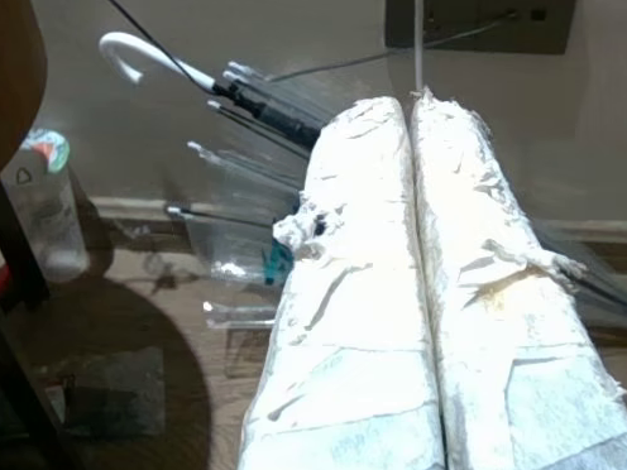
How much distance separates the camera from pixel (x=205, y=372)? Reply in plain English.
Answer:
Approximately 91.5 cm.
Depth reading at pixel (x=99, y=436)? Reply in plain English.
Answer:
I'd say 86.9 cm.
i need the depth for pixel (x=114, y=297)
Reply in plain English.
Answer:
Roughly 98.7 cm from the viewpoint.
